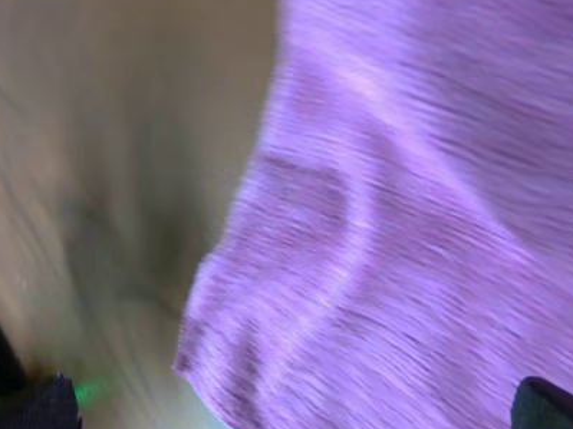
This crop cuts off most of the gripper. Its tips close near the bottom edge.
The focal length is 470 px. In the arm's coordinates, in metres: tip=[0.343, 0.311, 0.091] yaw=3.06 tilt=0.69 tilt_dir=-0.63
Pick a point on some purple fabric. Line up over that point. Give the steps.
Purple fabric: pixel (488, 234)
Going straight down, the gripper lands at: (441, 315)
Gap right in the image ~ 0.016 m
Gap up in the image ~ 0.031 m
Image right, in the arm's axes = (cos(yaw), sin(yaw)) = (cos(3.06), sin(3.06)) = (-0.997, 0.082)
Image up, in the arm's axes = (-sin(yaw), cos(yaw)) = (-0.082, -0.997)
Move = gap right * image right + gap up * image up = 0.016 * (-0.997, 0.082) + 0.031 * (-0.082, -0.997) = (-0.018, -0.030) m
Target = tip + move = (0.343, 0.311) + (-0.018, -0.030) = (0.325, 0.281) m
Distance to move = sqrt((-0.018)**2 + (-0.030)**2) = 0.035 m
Lined up before moving (within 0.02 m)? 0.035 >= 0.02, so no
